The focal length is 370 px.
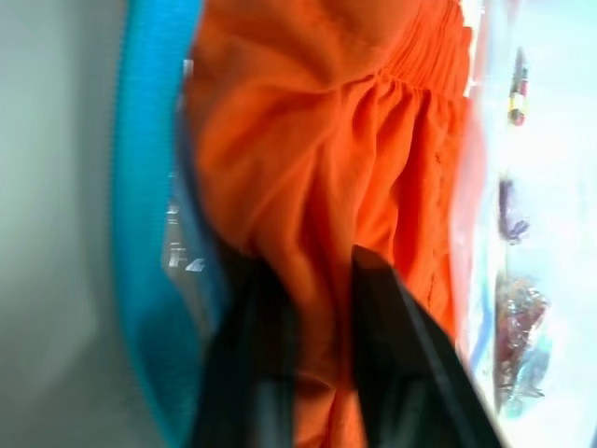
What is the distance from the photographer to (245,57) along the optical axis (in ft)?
0.23

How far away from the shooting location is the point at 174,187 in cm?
7.2

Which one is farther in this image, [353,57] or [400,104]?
[400,104]

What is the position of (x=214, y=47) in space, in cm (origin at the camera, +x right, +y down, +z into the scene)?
(-1.5, -3.3, 6.7)

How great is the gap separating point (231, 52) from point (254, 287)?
4.4cm

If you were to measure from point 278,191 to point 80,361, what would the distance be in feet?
0.17

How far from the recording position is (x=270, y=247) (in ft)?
0.24

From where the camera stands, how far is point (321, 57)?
0.07 meters

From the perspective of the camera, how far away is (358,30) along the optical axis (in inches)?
3.04

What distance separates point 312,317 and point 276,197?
2.6 centimetres

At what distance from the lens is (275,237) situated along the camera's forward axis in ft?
0.24

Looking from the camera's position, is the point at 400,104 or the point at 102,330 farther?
the point at 400,104

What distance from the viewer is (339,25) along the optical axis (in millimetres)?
74

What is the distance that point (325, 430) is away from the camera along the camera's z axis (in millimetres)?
89

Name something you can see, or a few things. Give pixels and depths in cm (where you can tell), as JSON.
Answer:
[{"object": "orange cloth", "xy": [326, 121]}, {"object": "blue edging", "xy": [148, 186], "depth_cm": 7.0}]

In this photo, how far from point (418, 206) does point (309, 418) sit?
82mm

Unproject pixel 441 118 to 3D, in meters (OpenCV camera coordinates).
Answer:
(0.059, -0.042, 0.146)

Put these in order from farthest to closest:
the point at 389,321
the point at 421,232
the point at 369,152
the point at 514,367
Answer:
the point at 514,367 → the point at 421,232 → the point at 369,152 → the point at 389,321
